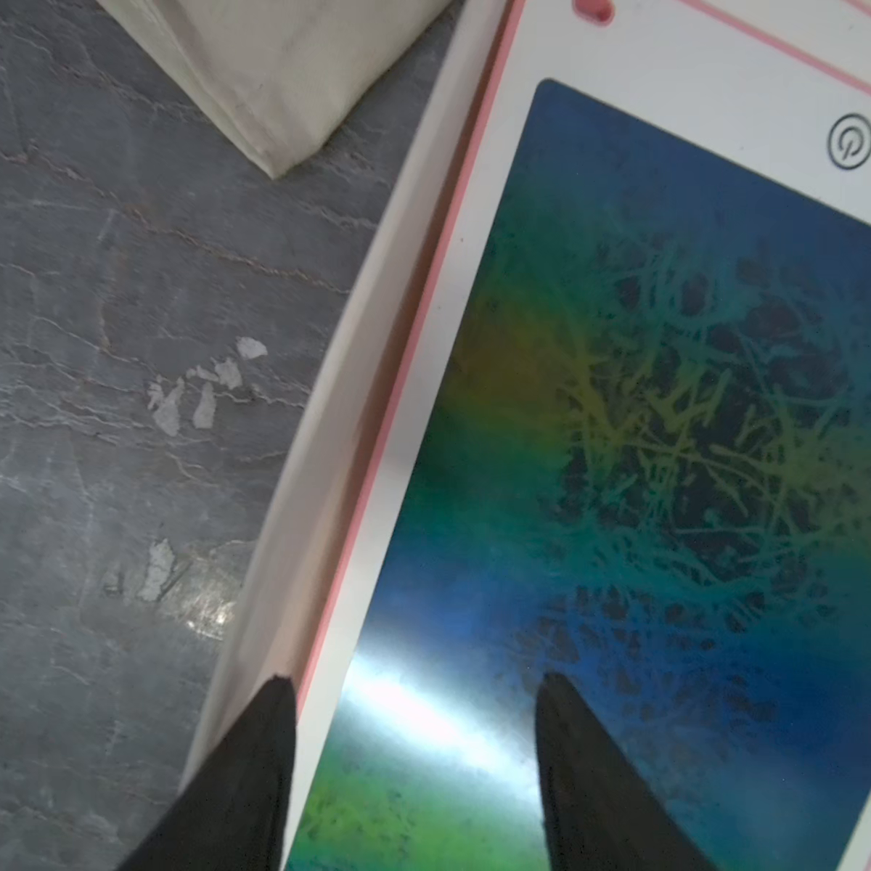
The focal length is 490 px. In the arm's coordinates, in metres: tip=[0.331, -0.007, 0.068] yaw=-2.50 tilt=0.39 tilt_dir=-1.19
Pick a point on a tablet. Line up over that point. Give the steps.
Tablet: at (753, 342)
Going straight down, the gripper lands at: (388, 608)
Offset right in the image ~ 0.097 m
Offset up in the image ~ 0.067 m
Image right, in the arm's axes = (cos(yaw), sin(yaw)) = (cos(-2.50), sin(-2.50)) = (-0.801, -0.598)
Image up, in the arm's axes = (-sin(yaw), cos(yaw)) = (0.598, -0.801)
Move = offset right * image right + offset up * image up = 0.097 * (-0.801, -0.598) + 0.067 * (0.598, -0.801) = (-0.038, -0.112) m
Goal = tip + move = (0.331, -0.007) + (-0.038, -0.112) = (0.293, -0.119) m
Distance to move = sqrt((-0.038)**2 + (-0.112)**2) = 0.118 m
Lined up before moving (within 0.02 m)? 0.118 >= 0.02, so no
